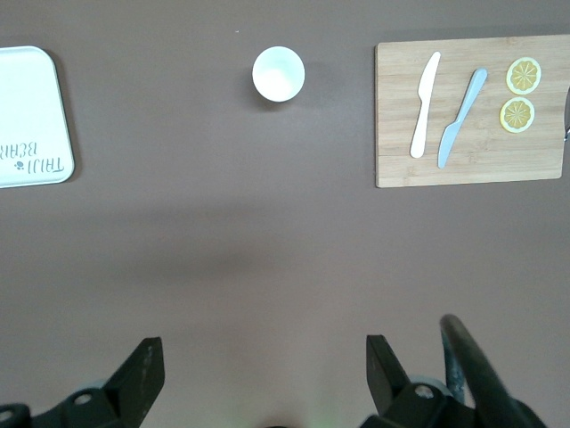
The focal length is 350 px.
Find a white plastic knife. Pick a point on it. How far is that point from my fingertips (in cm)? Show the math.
Where the fingertips would meet: at (264, 341), depth ≈ 16.4 cm
White plastic knife: at (428, 76), depth ≈ 56.6 cm
Ahead = object depth − fingertip depth = 56.6 − 16.4 = 40.2 cm
Right of the fingertips ≈ 24.5 cm
Down from the fingertips ≈ -29.0 cm
Total distance = √(ahead² + right² + down²) = √(40.2² + 24.5² + (-29.0)²) = 55.3 cm
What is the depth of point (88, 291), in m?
0.632
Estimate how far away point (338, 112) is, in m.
0.589
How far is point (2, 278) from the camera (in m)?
0.623
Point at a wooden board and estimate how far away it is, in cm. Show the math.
Location: (487, 153)
Edge pixels: (470, 39), (476, 182)
Size in pixels = √((476 − 470)² + (182 − 39)²) = 143 px
True size ≈ 23.7 cm
Depth = focal length × true size / size in pixels = 350 × 23.7 / 143 = 58.0 cm
